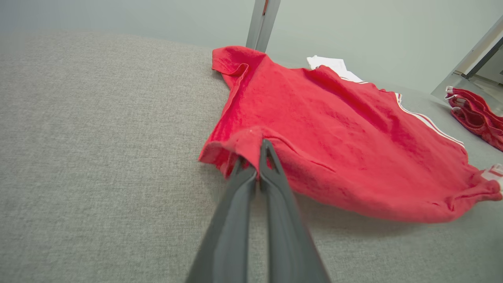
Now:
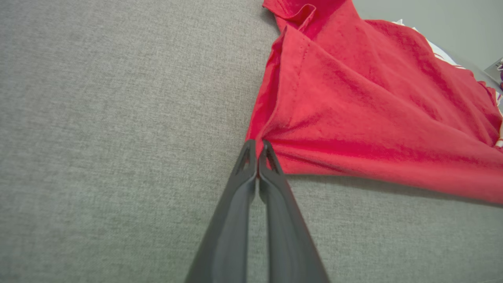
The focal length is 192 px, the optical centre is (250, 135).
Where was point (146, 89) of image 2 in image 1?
[83, 254]
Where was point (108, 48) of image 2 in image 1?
[43, 210]
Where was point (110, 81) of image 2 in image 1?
[46, 253]
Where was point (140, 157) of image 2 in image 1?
out of view
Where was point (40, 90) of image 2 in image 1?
out of view
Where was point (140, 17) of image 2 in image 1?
[79, 159]
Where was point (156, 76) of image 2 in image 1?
[94, 235]
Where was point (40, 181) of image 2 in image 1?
out of view
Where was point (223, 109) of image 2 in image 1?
[166, 257]
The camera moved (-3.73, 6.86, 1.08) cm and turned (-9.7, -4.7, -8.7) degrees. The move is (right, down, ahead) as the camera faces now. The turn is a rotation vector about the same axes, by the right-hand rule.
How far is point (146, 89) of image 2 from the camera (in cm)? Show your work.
Same point in image 1: (83, 254)
Lens distortion: too large to triangulate
Depth by eye ≈ 12.2 cm
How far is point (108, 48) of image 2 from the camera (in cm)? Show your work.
Same point in image 1: (43, 210)
Lens distortion: too large to triangulate
Depth by eye ≈ 12.9 cm
